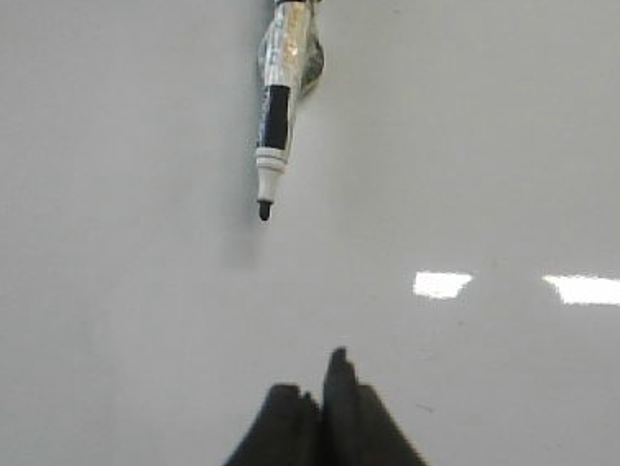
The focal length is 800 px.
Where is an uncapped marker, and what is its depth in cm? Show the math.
Position in the image: (285, 58)
Opposite edges: (258, 67), (322, 70)
Apparent size = √((322 - 258)² + (70 - 67)²) = 64 px
Real size ≈ 3.1 cm
Depth = focal length × real size / apparent size = 800 × 3.1 / 64 = 38.8 cm
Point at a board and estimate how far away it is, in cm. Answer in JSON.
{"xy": [587, 99], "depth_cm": 37.0}
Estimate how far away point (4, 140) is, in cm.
37.8
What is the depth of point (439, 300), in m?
0.363
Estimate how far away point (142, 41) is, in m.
0.381
